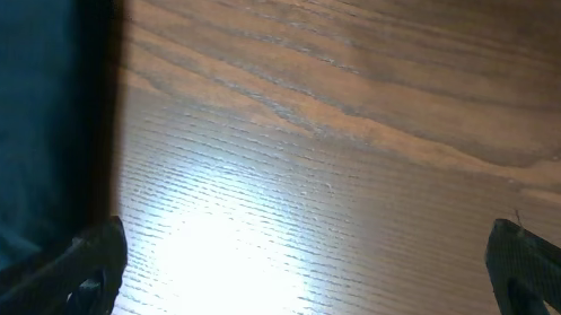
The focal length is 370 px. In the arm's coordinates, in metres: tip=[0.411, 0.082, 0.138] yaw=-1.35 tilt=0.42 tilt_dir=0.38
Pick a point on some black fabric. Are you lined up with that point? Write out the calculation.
Black fabric: at (28, 24)
Going straight down, the gripper lands at: (321, 163)
Offset right in the picture ≈ -0.196 m
Offset up in the picture ≈ 0.092 m
Picture right, in the arm's axes = (cos(yaw), sin(yaw)) = (cos(-1.35), sin(-1.35)) = (0.219, -0.976)
Picture up, in the arm's axes = (-sin(yaw), cos(yaw)) = (0.976, 0.219)
Move = offset right × picture right + offset up × picture up = -0.196 × (0.219, -0.976) + 0.092 × (0.976, 0.219) = (0.047, 0.211) m
Target = tip + move = (0.411, 0.082) + (0.047, 0.211) = (0.458, 0.293) m
Length of the move = √(0.047² + 0.211²) = 0.216 m
Lined up (within 0.02 m)? 0.216 ≥ 0.02, so no
